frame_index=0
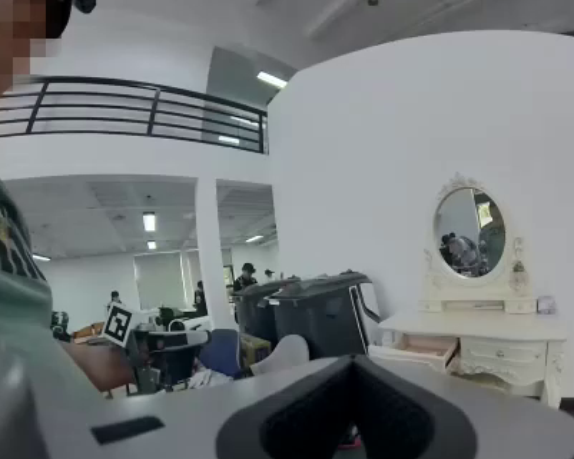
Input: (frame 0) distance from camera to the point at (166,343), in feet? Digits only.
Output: 1.1
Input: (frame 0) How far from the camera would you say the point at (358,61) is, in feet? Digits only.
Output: 6.0
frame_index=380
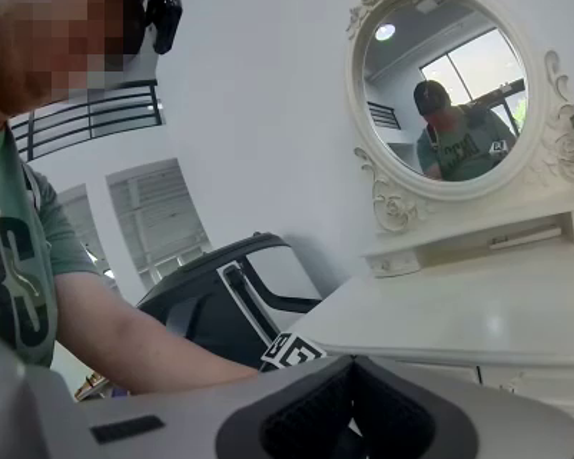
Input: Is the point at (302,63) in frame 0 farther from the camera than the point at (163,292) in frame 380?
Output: Yes.
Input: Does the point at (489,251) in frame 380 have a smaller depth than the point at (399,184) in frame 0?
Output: Yes.
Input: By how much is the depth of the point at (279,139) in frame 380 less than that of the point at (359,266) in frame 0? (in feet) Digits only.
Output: 2.6
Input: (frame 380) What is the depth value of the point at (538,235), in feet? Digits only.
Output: 0.9
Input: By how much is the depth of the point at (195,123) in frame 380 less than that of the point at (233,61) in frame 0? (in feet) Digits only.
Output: 6.3
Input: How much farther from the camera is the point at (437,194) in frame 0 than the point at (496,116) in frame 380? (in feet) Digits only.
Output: 2.8
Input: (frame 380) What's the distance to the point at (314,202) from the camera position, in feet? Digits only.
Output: 3.1
